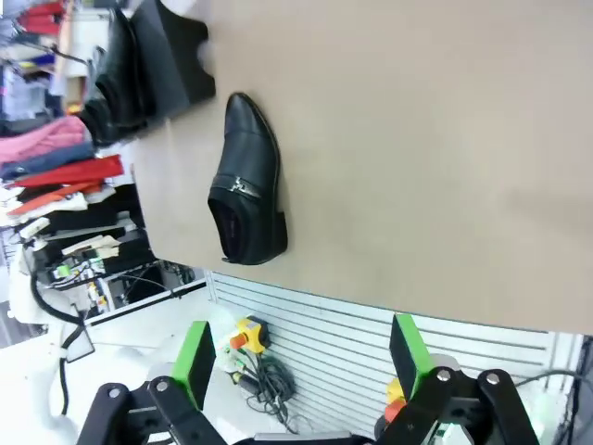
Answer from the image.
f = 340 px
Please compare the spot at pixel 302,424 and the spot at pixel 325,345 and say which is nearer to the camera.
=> The spot at pixel 325,345.
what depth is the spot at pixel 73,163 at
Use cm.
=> 161.2 cm.
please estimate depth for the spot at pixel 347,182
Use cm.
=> 43.4 cm.
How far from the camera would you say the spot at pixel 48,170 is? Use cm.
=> 149.7 cm.
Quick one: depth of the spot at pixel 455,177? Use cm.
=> 33.1 cm.
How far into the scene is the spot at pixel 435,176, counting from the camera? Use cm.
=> 34.7 cm.
